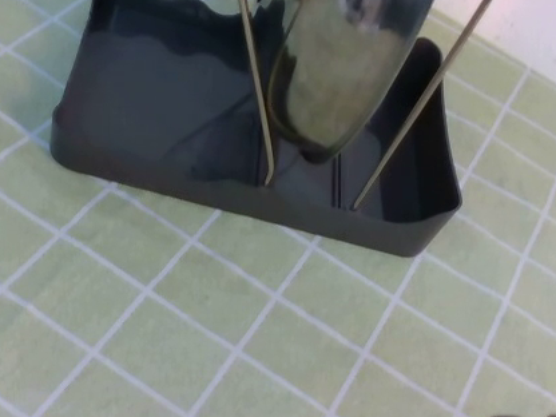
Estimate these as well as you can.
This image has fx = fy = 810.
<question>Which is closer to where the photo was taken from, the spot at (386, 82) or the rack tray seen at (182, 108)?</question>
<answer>spot at (386, 82)</answer>
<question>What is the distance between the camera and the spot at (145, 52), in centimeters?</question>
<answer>45.9</answer>
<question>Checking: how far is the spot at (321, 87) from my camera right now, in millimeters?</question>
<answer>316</answer>
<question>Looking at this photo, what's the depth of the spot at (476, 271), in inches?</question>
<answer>16.9</answer>
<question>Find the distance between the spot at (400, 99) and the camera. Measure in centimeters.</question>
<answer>48.5</answer>
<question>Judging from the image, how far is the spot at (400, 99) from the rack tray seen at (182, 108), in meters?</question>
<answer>0.131</answer>
